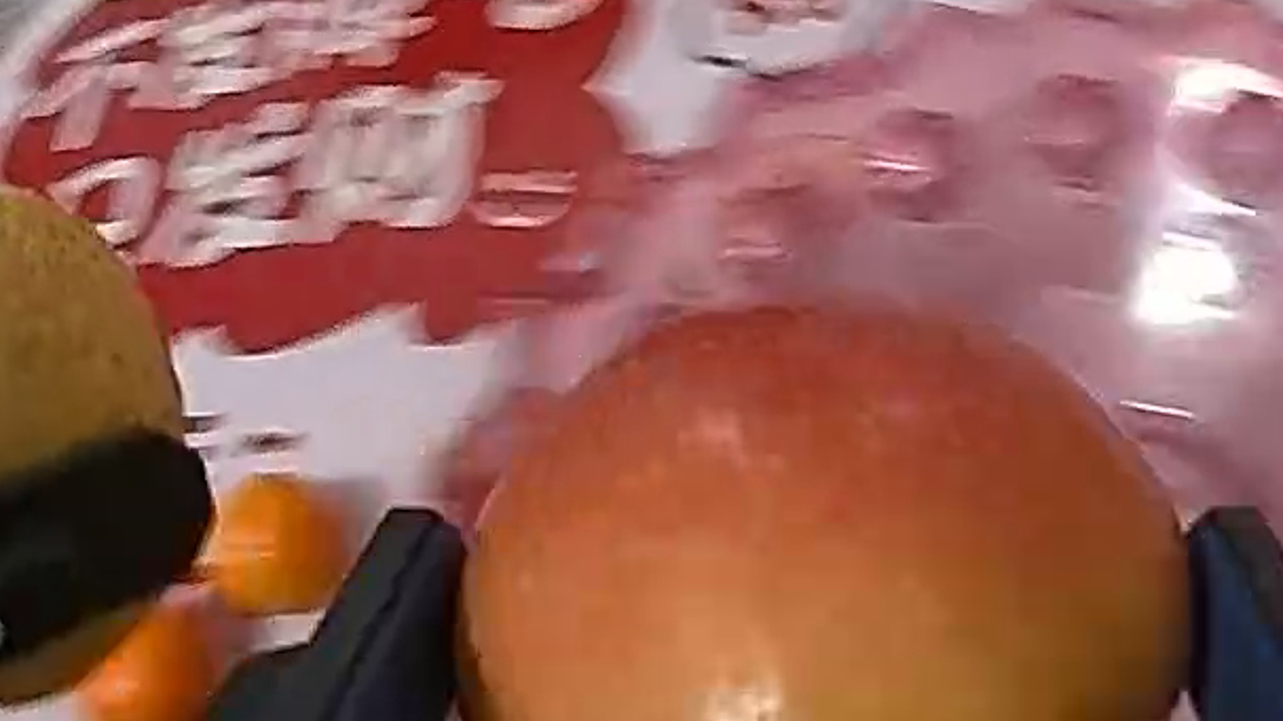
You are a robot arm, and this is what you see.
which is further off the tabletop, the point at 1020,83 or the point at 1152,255 The point at 1020,83 is higher.
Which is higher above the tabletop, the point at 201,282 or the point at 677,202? It's the point at 677,202.
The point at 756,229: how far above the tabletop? It's 4.9 centimetres up.
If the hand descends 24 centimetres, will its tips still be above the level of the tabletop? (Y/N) N.
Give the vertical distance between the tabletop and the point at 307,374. Its height is 0.0 centimetres.
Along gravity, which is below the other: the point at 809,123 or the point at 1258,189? It's the point at 1258,189.
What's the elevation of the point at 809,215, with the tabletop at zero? Its height is 4.5 centimetres.
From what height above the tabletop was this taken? It's 29.5 centimetres up.
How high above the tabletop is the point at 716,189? Its height is 5.9 centimetres.
